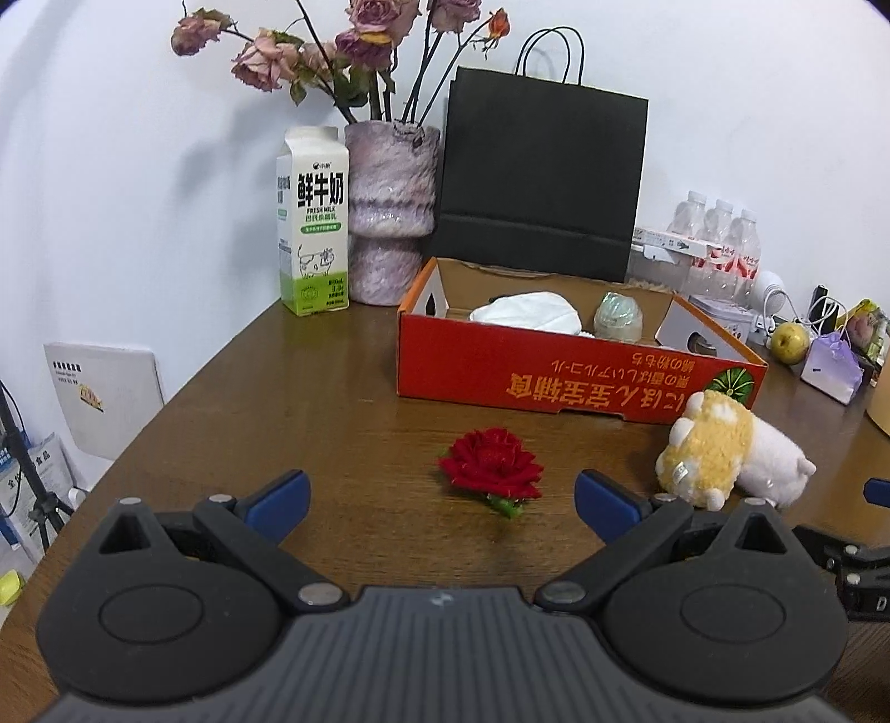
A gripper closing on the red rose needs an opening of about 5.2 cm.
Measured from the camera, the table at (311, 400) is 32.0 cm away.
Going straight from the red cardboard box at (534, 372) to the red rose at (492, 466) covers 11.1 cm.
